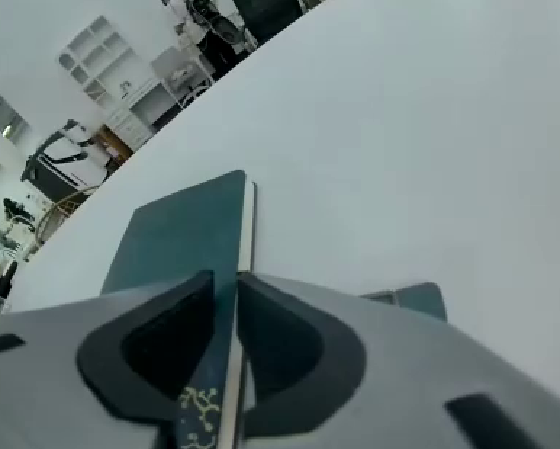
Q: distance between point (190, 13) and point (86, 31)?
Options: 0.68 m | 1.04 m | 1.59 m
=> 1.59 m
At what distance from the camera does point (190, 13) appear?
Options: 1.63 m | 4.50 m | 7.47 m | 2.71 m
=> 1.63 m
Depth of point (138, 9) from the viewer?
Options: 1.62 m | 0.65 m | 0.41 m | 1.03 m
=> 1.62 m
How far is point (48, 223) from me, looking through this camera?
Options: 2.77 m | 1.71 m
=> 1.71 m
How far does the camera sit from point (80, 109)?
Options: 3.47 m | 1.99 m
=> 1.99 m
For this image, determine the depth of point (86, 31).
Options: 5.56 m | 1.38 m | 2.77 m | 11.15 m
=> 1.38 m
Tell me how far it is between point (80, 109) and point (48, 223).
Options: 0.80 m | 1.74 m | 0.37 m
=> 1.74 m
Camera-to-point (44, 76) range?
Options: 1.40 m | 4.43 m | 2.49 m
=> 1.40 m
